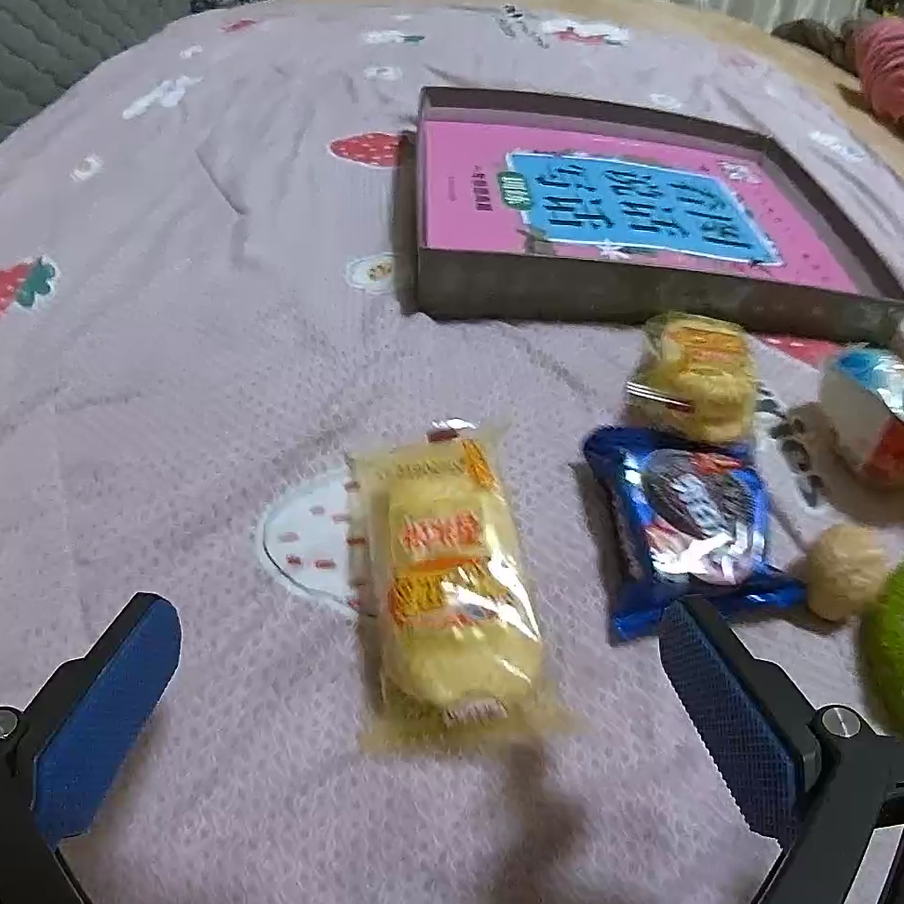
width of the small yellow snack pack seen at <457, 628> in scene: 4.1 centimetres
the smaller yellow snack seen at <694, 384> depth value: 18.6 centimetres
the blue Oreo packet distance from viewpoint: 17.2 centimetres
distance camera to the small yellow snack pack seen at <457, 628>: 14.1 centimetres
